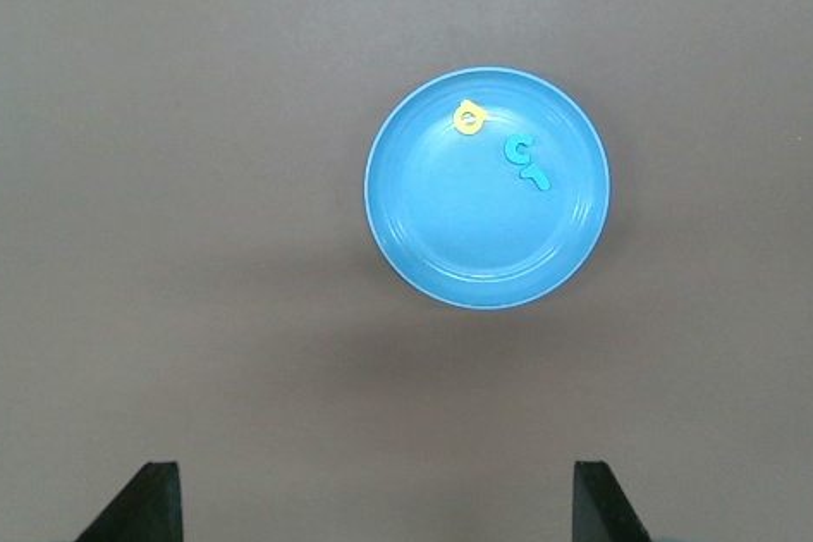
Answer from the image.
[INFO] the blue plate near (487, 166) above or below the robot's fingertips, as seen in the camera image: above
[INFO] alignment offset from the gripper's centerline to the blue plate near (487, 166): right by 6.4 cm, then up by 7.6 cm
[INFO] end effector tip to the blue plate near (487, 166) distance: 41.0 cm
